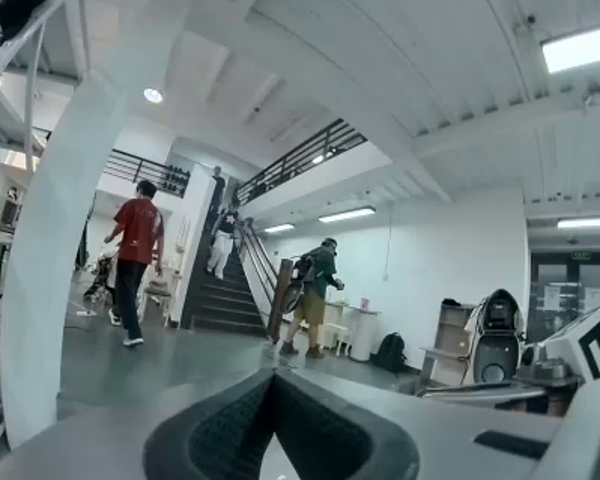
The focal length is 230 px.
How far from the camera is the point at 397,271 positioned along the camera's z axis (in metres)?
3.337

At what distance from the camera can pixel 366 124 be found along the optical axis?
193.0 cm

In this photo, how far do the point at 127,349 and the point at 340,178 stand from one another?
9.921 feet

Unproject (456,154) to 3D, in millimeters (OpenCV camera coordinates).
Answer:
(1708, -943, 2225)

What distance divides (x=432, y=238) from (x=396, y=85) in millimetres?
2134

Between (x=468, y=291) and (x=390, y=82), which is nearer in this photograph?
(x=390, y=82)

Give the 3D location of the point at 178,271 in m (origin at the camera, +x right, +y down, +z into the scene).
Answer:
(-1.613, 0.406, 2.712)

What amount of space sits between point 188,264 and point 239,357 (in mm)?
1327

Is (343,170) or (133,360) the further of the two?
(343,170)

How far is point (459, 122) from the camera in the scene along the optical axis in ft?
6.117

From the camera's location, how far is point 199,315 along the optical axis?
2.807m

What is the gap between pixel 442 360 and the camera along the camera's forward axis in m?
2.363

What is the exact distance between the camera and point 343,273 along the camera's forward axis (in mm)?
4116

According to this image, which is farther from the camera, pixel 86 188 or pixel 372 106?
pixel 372 106

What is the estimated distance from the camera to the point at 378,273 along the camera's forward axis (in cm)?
359.1

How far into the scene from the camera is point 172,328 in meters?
2.326

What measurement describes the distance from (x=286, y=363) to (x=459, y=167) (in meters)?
2.977

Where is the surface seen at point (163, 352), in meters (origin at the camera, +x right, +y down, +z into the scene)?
(-1.152, 0.962, 1.567)

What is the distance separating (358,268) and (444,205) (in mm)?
1679

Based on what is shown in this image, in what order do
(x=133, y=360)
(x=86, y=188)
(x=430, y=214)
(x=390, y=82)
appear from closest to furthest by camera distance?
(x=86, y=188) < (x=133, y=360) < (x=390, y=82) < (x=430, y=214)

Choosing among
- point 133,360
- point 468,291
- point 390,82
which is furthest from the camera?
point 468,291

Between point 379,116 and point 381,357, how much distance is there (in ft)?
9.365

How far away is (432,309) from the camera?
108.30 inches
